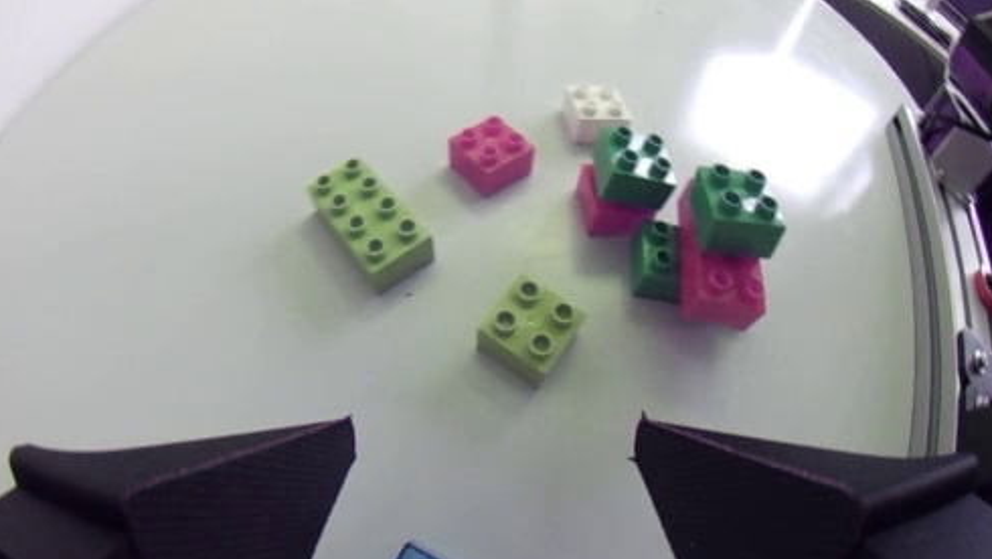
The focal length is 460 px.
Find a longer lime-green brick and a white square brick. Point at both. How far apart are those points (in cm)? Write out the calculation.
Longer lime-green brick: pixel (379, 231), depth ≈ 19.0 cm
White square brick: pixel (596, 110), depth ≈ 22.9 cm
Offset in the image plane ≈ 12.9 cm
Depth offset = 22.9 − 19.0 = 3.9 cm
Distance = √(offset in the image plane² + depth offset²) = √(12.9² + 3.9²) = 13.5 cm
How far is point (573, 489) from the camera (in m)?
0.17
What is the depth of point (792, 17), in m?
0.40
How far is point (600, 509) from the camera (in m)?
0.16
